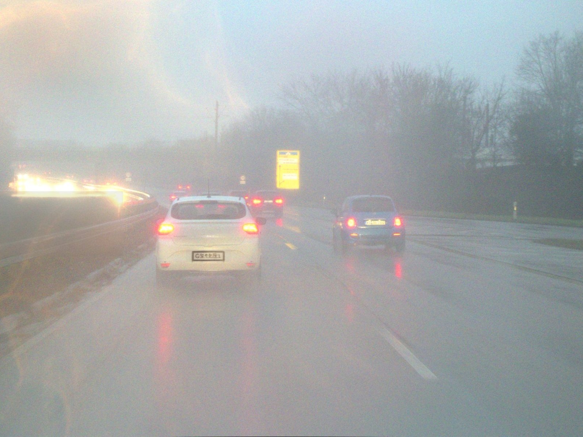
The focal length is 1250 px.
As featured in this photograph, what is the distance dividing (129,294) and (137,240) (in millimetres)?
839

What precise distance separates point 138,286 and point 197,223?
1.31 metres

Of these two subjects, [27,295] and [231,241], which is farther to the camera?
[231,241]

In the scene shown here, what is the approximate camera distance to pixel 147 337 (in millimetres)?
18819

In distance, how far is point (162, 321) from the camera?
18997 millimetres

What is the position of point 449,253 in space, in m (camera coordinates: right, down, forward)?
(3.86, 0.85, 30.64)

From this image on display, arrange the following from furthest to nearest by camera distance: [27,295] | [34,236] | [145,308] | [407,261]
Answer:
[407,261]
[34,236]
[145,308]
[27,295]

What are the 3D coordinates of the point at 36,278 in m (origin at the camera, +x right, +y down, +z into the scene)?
(-4.13, 0.96, 20.12)

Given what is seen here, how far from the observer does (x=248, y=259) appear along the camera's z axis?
62.7 feet

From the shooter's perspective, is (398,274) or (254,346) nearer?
(254,346)

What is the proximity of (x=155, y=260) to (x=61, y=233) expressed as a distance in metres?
6.10

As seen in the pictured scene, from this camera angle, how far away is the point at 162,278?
1917cm

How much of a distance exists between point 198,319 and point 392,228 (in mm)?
12498

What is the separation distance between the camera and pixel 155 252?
1890 centimetres

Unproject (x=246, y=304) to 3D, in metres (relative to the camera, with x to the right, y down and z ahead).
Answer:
(-0.68, 1.30, 19.00)

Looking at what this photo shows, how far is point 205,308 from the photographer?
19007mm

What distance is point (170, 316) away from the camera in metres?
19.0

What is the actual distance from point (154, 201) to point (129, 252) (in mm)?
868

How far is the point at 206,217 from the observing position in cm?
1907

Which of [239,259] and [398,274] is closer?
[239,259]

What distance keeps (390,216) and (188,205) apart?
12321 mm

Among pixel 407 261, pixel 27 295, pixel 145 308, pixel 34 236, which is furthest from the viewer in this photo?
pixel 407 261

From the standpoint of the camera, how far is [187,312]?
19.0m
